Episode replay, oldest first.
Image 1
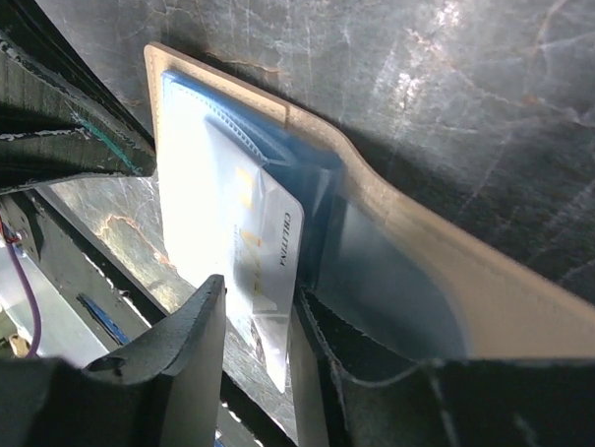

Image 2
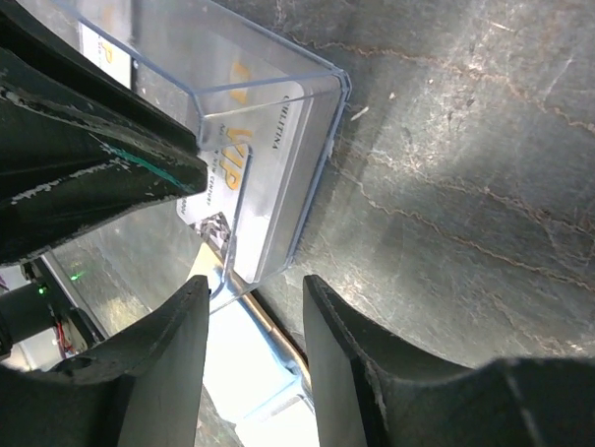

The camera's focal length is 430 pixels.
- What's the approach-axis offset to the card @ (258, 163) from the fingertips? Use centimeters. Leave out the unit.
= 3.3
